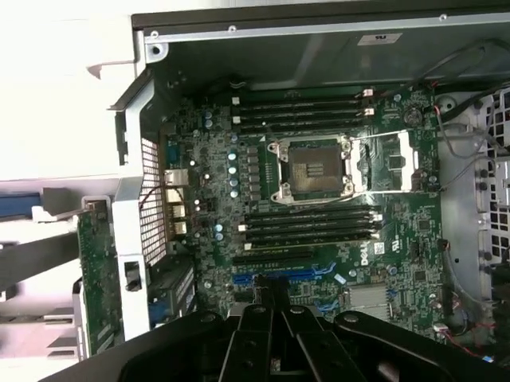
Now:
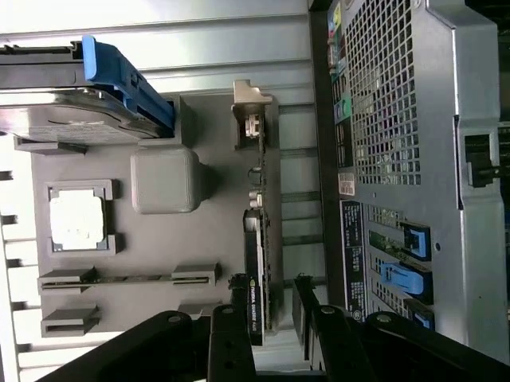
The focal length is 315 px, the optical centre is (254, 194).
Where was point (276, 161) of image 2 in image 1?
hidden
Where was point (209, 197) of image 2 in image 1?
hidden
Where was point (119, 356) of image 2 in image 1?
on the gripper
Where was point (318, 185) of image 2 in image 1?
hidden
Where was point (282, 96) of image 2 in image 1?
hidden
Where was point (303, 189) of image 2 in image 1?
hidden
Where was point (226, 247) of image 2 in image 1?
hidden
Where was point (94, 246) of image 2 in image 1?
out of view
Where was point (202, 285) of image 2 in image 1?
[66, 324]
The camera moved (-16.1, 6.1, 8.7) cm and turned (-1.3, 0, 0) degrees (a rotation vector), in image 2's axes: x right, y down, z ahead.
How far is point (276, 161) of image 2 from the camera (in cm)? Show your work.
In image 1: hidden, so can't triangulate
Estimated depth ≈ 27.5 cm
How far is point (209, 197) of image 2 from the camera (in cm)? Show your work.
In image 1: hidden, so can't triangulate
Estimated depth ≈ 27.4 cm
